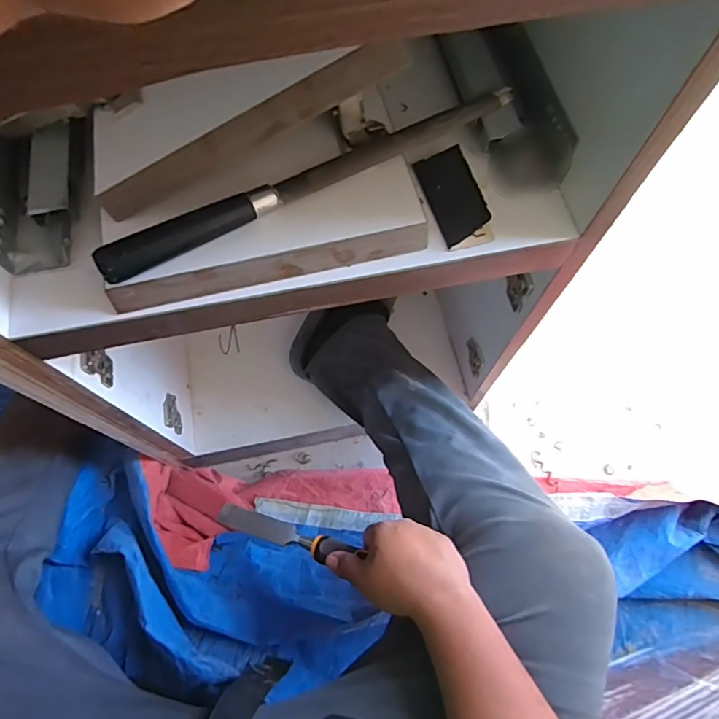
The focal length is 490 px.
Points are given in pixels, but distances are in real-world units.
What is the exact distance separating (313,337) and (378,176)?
1.244 ft

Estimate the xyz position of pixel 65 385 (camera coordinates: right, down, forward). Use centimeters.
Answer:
(-25.5, 2.3, 42.7)

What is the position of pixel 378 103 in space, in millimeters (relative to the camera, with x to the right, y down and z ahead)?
(15, -203, 390)

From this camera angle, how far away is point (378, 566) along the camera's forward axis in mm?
425

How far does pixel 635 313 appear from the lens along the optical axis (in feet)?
3.221

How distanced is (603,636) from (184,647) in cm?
46.9

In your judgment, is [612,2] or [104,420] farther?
[104,420]

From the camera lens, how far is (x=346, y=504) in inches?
29.71

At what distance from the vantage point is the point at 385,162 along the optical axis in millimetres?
365

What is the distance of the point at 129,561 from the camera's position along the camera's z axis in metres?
0.613

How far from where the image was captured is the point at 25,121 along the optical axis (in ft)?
1.198

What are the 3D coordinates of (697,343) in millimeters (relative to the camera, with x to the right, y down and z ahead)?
(663, -32, 962)

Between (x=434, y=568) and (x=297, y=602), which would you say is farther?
(x=297, y=602)

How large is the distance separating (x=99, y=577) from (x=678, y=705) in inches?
27.05

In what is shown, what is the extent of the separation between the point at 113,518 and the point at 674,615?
31.89 inches

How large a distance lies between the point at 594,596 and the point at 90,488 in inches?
25.72

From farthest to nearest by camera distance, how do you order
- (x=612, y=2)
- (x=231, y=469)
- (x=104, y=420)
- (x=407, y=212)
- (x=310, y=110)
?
(x=231, y=469)
(x=104, y=420)
(x=407, y=212)
(x=310, y=110)
(x=612, y=2)

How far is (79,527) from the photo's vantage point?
669mm

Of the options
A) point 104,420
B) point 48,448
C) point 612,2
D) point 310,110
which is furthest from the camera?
point 48,448

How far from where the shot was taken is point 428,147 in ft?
1.272

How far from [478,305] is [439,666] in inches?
15.85

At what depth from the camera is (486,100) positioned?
387mm

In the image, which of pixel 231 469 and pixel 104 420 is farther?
pixel 231 469
